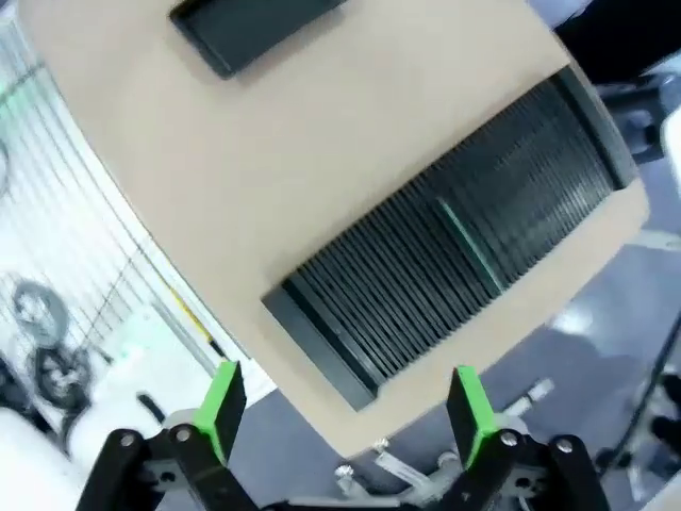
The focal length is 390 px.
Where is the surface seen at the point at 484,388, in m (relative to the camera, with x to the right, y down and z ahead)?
(0.602, 0.517, 1.473)

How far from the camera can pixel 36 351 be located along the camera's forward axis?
55.6 cm

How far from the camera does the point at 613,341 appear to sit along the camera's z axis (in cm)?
148.3

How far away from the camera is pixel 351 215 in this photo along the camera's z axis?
439 mm

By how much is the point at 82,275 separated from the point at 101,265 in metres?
0.049

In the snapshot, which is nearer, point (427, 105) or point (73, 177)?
point (427, 105)

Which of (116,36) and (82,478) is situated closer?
(116,36)

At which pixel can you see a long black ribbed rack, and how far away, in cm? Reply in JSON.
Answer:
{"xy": [447, 257], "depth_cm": 43.0}

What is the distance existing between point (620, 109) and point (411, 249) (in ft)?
4.383

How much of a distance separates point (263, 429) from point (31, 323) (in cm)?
109.4

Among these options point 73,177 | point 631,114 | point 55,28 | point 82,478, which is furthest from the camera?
point 631,114

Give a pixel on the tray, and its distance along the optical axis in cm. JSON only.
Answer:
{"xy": [256, 26], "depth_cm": 39.6}

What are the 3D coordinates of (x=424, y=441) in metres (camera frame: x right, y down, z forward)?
(0.354, 0.756, 1.493)

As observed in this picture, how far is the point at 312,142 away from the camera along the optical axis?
0.424m

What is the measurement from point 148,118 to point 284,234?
229 millimetres

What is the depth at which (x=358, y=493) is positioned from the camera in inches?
55.20

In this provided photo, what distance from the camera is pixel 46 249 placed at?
0.551m

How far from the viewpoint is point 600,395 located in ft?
4.998

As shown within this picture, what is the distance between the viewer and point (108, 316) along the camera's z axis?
57.4 centimetres
